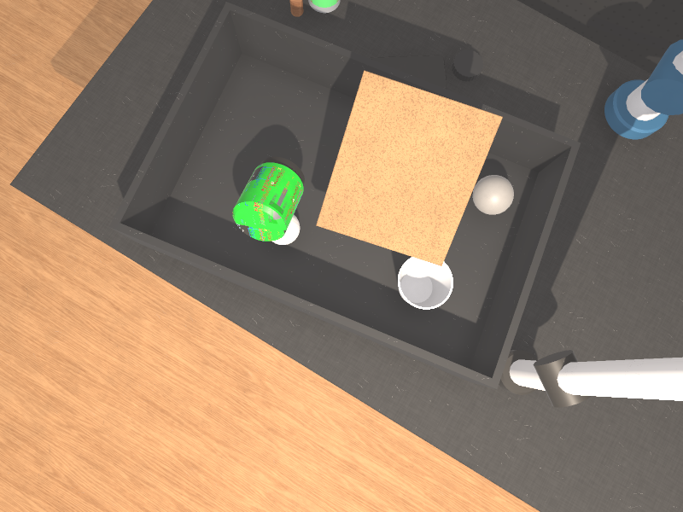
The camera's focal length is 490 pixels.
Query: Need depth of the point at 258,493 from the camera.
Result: 149.1 cm
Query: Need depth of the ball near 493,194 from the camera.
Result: 79.3 cm
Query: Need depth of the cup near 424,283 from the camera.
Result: 82.3 cm
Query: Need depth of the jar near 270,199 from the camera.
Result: 69.6 cm
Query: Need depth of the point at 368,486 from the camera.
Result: 150.7 cm
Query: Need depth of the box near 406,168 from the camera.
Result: 68.2 cm
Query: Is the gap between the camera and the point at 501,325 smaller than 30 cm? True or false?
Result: false
